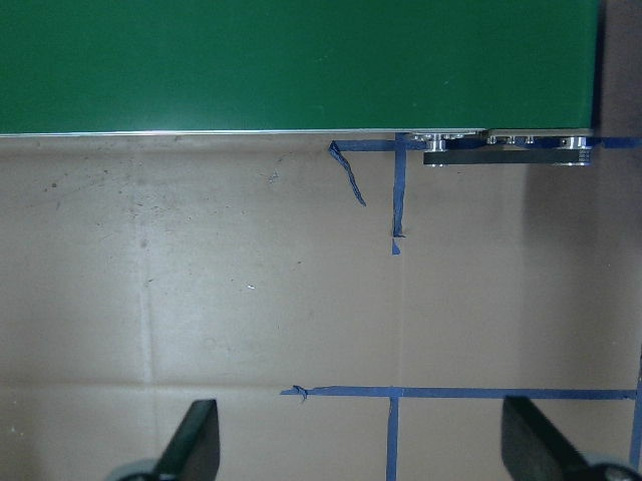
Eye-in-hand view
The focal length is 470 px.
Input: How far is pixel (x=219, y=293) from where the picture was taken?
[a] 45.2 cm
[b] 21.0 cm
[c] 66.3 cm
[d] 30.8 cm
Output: [a] 45.2 cm
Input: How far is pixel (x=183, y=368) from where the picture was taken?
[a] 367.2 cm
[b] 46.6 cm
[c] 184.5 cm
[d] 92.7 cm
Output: [b] 46.6 cm
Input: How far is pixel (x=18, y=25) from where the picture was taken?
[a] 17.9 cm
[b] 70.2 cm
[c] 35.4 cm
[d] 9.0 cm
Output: [c] 35.4 cm
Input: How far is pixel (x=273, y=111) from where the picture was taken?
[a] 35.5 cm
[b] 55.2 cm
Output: [a] 35.5 cm
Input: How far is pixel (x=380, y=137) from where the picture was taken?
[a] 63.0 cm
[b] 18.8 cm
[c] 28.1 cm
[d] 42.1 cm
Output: [d] 42.1 cm
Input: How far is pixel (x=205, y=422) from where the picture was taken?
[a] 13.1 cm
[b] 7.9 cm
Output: [a] 13.1 cm
